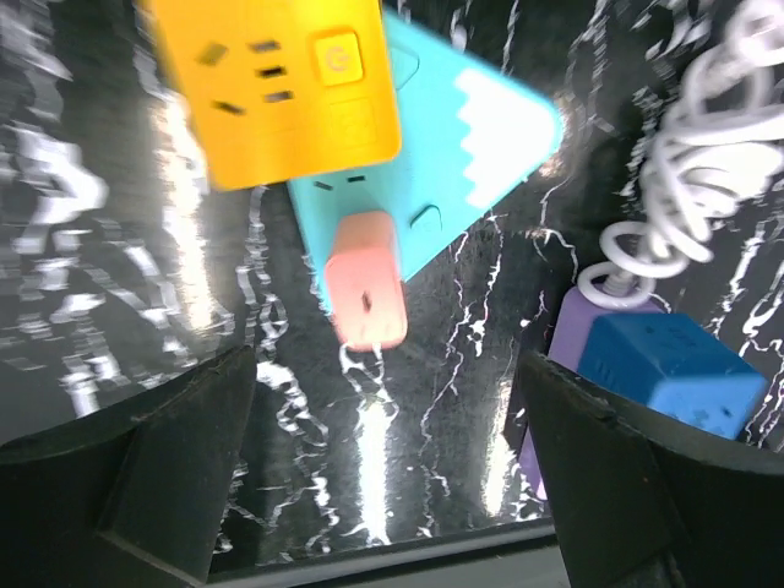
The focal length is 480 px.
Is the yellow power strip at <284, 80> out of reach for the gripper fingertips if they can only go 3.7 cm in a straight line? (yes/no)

yes

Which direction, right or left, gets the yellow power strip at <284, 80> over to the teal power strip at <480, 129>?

right

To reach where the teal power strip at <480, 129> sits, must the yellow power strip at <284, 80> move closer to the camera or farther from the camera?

farther

